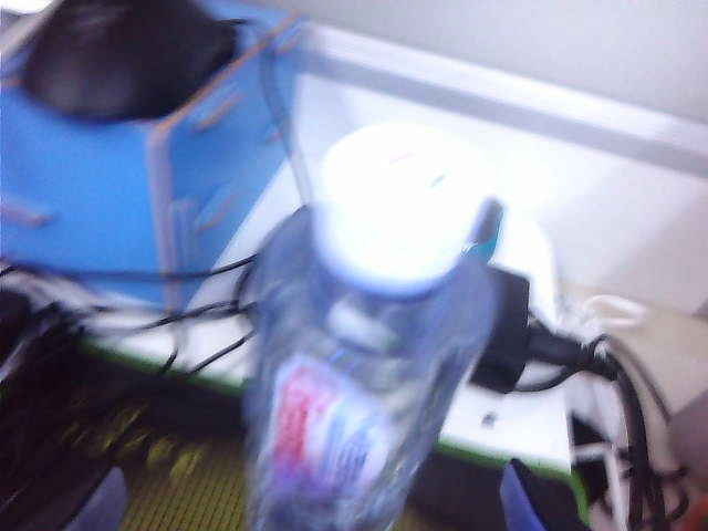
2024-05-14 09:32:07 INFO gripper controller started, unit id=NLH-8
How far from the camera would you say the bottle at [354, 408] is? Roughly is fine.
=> 110 mm.
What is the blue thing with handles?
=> It looks like a small set of drawers.
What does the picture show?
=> A blurry close-up shows a clear bottle with a white cap, with black cables, a black plug and a blue box with drawers behind it.
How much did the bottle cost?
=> I can't tell from a photo.
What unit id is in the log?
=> The unit id in the log is NLH-8.
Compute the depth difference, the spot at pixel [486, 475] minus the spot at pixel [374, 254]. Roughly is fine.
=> 148 mm.
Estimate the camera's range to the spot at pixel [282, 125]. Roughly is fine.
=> 371 mm.
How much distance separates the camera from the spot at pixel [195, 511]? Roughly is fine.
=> 218 mm.
